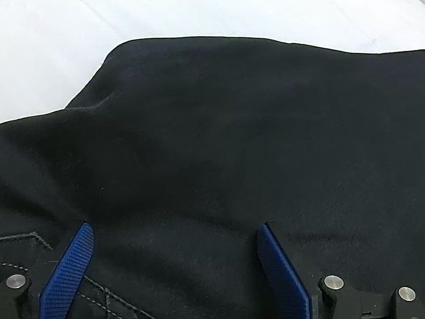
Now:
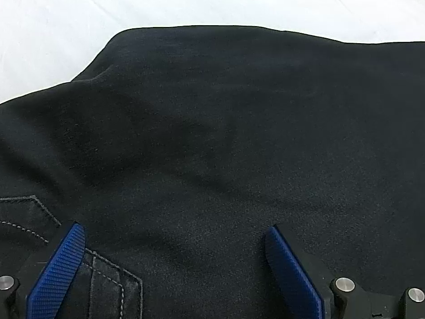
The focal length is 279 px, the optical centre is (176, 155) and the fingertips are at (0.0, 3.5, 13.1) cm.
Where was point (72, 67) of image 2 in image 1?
[67, 85]
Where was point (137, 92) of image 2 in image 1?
[144, 127]
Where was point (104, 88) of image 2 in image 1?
[108, 120]
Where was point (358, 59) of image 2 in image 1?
[364, 72]
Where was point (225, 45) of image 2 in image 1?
[234, 57]
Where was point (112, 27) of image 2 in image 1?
[108, 36]
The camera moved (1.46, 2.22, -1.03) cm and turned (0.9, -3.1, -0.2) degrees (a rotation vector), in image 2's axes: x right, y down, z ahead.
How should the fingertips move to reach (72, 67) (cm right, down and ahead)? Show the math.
In image 1: (67, 85)
Lens distortion: too large to triangulate
Depth ≈ 22.6 cm
Right of the camera ≈ -9.2 cm
Down from the camera ≈ -7.8 cm
From the fingertips = (right, down, depth) - fingertips = (-9.2, -7.8, 22.6) - (0.0, 3.5, 13.1) = (-9.2, -11.3, 9.5) cm
Between the fingers? no
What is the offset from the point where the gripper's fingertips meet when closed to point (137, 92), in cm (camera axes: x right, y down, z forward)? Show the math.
In image 1: (144, 127)
Lens distortion: small
Without the rotation = (144, 127) rotated by (-0.9, 3.1, 0.2) degrees = (159, 131)
Parallax in y = 131 - 92 = 39 px
Pixels from centre = 131 - 155 = -24 px
Depth = (focal length * move down - pixels from centre * move ahead) / parallax = (279 * 2.22 - (-24) * (-1.03)) / 39 = (619.38 - 24.72) / 39 = 594.66 / 39 = 15.2 cm
Right of the camera = (x - centre x) * depth / focal length = (137 - 176) * 15.2 / 279 = -2.1 cm
Down from the camera = (y - centre y) * depth / focal length = (92 - 155) * 15.2 / 279 = -3.4 cm
From the fingertips = (right, down, depth) - fingertips = (-2.1, -3.4, 15.2) - (0.0, 3.5, 13.1) = (-2.1, -6.9, 2.1) cm
Between the fingers? no
